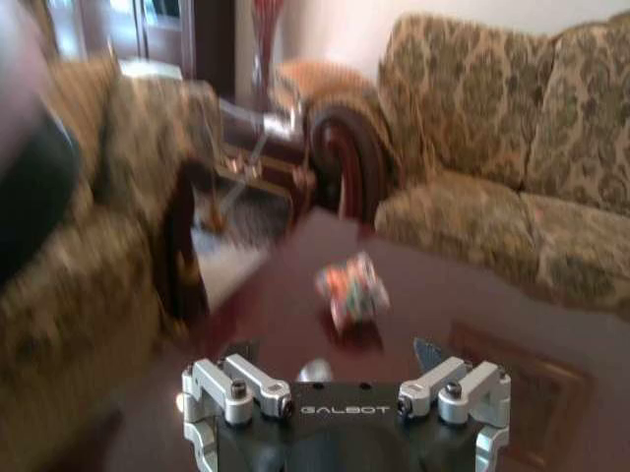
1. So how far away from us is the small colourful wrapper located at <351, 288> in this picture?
The small colourful wrapper located at <351, 288> has a depth from the camera of 0.485 m.
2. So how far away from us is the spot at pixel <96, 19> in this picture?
The spot at pixel <96, 19> has a depth from the camera of 2.206 m.
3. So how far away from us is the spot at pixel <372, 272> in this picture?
The spot at pixel <372, 272> has a depth from the camera of 0.504 m.
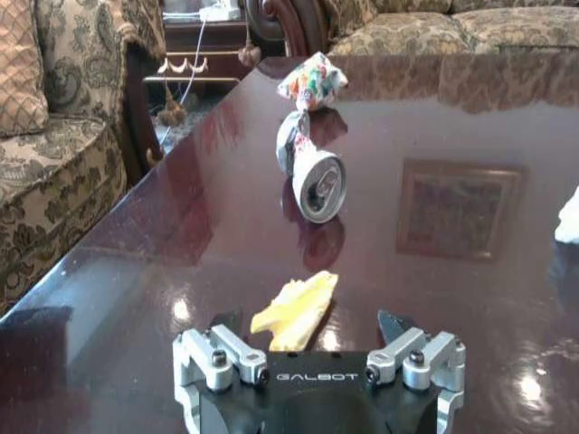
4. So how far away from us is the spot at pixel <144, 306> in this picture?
The spot at pixel <144, 306> has a depth from the camera of 0.244 m.
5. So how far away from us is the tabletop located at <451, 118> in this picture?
The tabletop located at <451, 118> has a depth from the camera of 0.445 m.
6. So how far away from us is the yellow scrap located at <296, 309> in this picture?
The yellow scrap located at <296, 309> has a depth from the camera of 0.221 m.
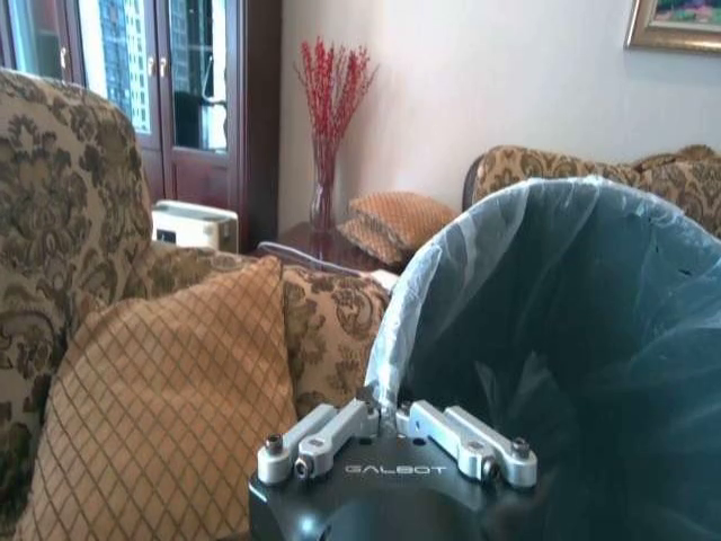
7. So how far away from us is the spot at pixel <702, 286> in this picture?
The spot at pixel <702, 286> has a depth from the camera of 0.209 m.
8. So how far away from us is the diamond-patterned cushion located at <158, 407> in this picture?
The diamond-patterned cushion located at <158, 407> has a depth from the camera of 0.603 m.
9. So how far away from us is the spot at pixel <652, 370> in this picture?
The spot at pixel <652, 370> has a depth from the camera of 0.230 m.
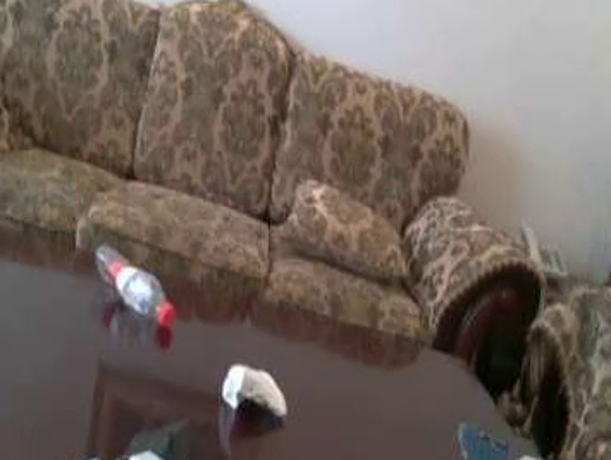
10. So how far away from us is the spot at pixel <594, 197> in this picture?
The spot at pixel <594, 197> has a depth from the camera of 2.644 m.
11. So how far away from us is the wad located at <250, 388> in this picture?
The wad located at <250, 388> has a depth from the camera of 0.863 m.
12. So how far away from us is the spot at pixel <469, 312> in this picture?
The spot at pixel <469, 312> has a depth from the camera of 1.728 m.
